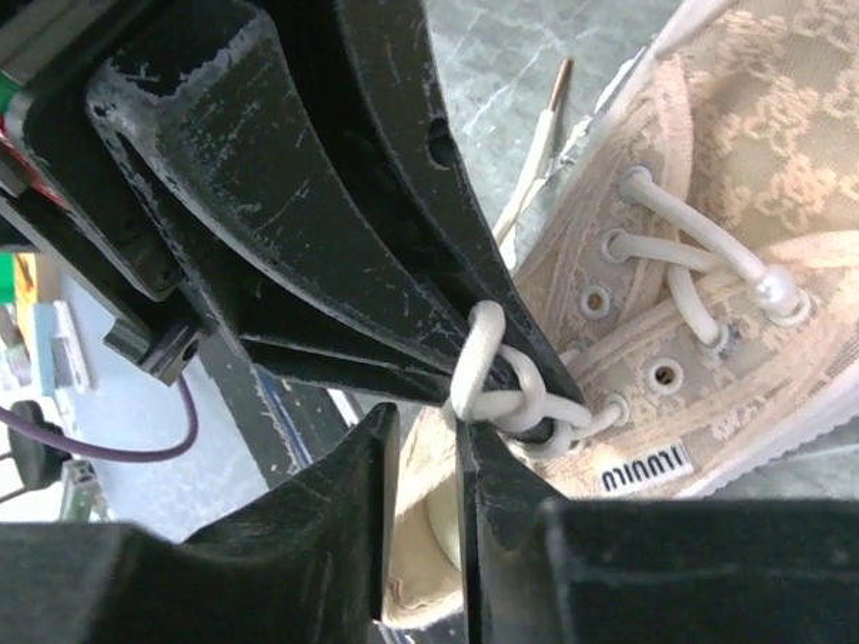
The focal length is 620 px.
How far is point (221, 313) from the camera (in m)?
0.12
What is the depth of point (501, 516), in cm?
7.9
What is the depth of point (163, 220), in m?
0.09
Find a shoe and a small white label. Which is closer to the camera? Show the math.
Shoe: pixel (838, 234), depth ≈ 12.3 cm
Small white label: pixel (661, 464), depth ≈ 15.0 cm
Depths: 12.3 < 15.0
Answer: shoe
